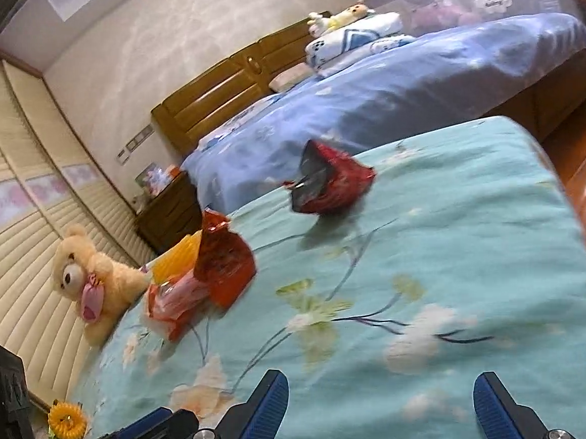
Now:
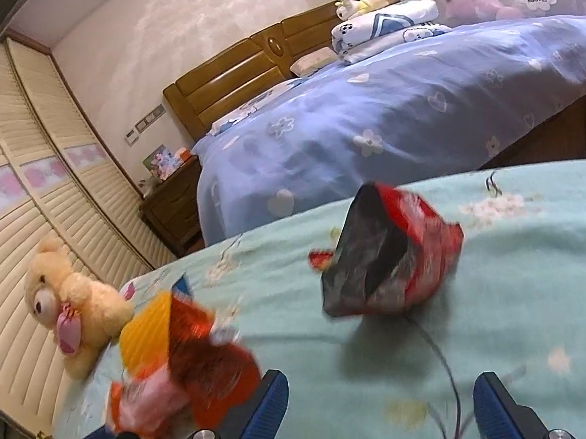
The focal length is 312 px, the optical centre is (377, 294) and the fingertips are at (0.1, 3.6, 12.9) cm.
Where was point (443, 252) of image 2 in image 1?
[358, 179]
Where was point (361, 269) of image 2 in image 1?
[314, 193]
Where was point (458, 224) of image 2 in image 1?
[372, 167]
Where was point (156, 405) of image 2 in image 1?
[182, 296]
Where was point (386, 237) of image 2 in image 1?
[325, 172]
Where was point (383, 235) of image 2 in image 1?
[323, 171]
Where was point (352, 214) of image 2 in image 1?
[304, 159]
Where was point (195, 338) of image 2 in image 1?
[219, 228]
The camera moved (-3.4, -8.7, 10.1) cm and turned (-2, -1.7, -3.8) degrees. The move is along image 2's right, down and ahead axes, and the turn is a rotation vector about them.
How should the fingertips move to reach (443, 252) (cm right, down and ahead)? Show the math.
Same point in image 1: (358, 179)
Lens distortion: too large to triangulate
Depth by eye ≈ 14.0 cm
Right of the camera = (x − centre x) × depth / focal length = (443 − 377) × 14.0 / 312 = 3.0 cm
Down from the camera = (y − centre y) × depth / focal length = (252 − 294) × 14.0 / 312 = -1.9 cm
From the fingertips = (right, down, depth) − fingertips = (3.0, -1.9, 14.0) − (0.1, 3.6, 12.9) = (2.9, -5.5, 1.1) cm
Would closing now pinch that exact spot? no
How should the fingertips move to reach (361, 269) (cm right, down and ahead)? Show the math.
Same point in image 1: (314, 193)
Lens distortion: too large to triangulate
Depth by eye ≈ 12.2 cm
Right of the camera = (x − centre x) × depth / focal length = (361 − 377) × 12.2 / 312 = -0.6 cm
Down from the camera = (y − centre y) × depth / focal length = (269 − 294) × 12.2 / 312 = -1.0 cm
From the fingertips = (right, down, depth) − fingertips = (-0.6, -1.0, 12.2) − (0.1, 3.6, 12.9) = (-0.7, -4.6, -0.7) cm
Would closing now pinch that exact spot? no
